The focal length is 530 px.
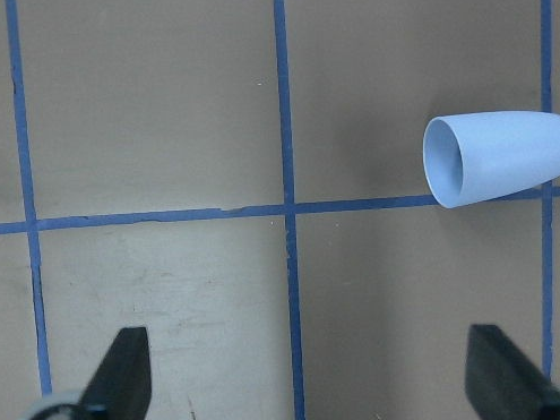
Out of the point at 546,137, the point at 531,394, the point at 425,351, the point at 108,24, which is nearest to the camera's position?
the point at 531,394

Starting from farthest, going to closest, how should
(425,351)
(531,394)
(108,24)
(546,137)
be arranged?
(425,351) → (108,24) → (546,137) → (531,394)

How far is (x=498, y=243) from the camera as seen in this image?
50.5cm

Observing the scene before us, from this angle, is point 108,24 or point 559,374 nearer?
point 108,24

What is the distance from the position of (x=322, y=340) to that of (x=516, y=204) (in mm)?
223

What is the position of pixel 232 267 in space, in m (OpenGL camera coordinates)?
(-0.045, -0.055, -0.501)

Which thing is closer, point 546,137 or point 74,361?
point 546,137

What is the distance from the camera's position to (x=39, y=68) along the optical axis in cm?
47.8

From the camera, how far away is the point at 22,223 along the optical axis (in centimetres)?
49.2

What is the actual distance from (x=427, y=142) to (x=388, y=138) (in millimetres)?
37

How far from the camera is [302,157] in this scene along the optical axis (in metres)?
0.493

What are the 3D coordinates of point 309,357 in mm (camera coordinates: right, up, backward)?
(28, -142, -511)

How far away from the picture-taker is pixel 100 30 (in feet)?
1.563

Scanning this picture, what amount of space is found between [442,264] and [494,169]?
11.9cm

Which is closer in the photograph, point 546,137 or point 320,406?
point 546,137

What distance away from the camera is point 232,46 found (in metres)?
0.481

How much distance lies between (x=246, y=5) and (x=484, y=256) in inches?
12.68

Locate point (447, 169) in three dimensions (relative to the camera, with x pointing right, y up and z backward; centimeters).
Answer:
(14.9, 3.6, -47.6)

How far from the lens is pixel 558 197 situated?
502 millimetres

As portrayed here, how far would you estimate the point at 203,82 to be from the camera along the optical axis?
48.4 centimetres

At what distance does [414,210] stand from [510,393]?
39.1 cm

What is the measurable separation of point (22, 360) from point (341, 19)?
17.32 inches

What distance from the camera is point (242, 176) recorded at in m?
0.493
